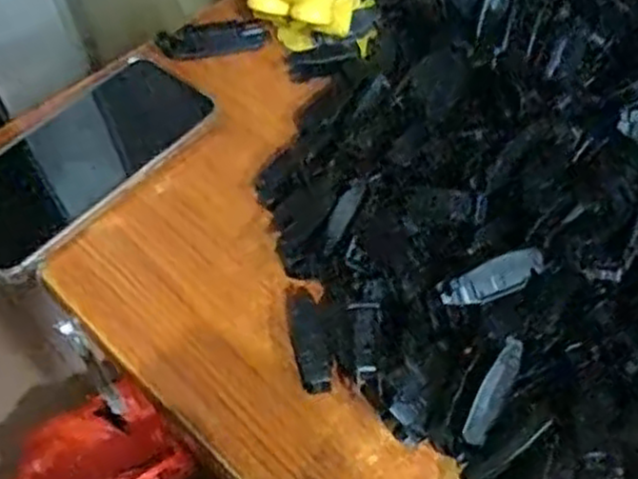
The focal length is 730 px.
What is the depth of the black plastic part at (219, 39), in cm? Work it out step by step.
Edges: (156, 45), (269, 34)
Physical size ≈ 7.8 cm
Apparent size = √((269 - 156)² + (45 - 34)²) = 114 px
Distance from the camera = focal length × physical size / apparent size = 730 × 7.8 / 114 = 49.9 cm
